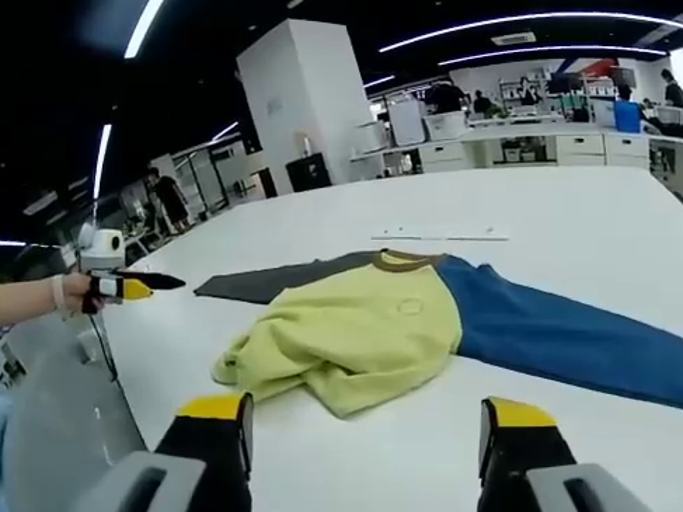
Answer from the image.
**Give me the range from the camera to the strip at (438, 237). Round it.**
about 54 cm

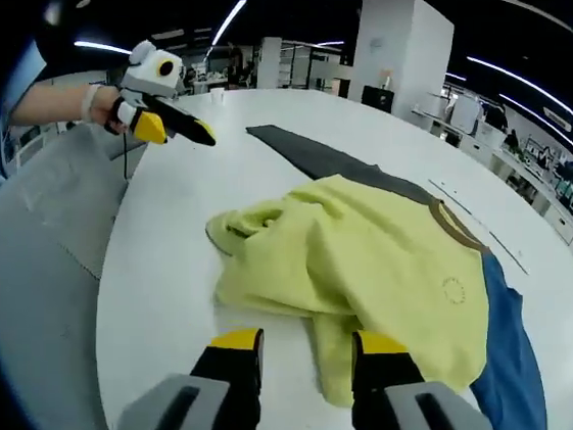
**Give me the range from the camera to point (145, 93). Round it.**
about 20 cm

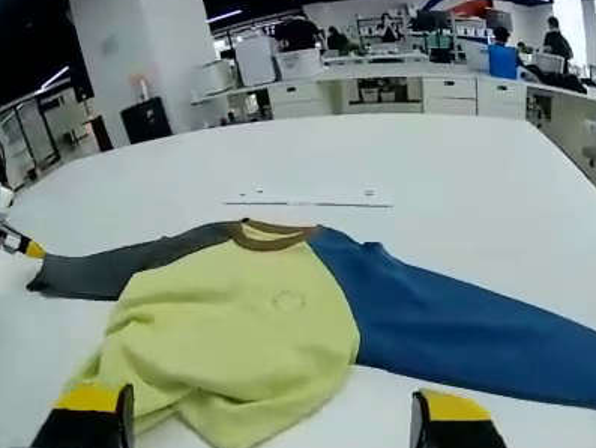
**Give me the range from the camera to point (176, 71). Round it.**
about 257 cm

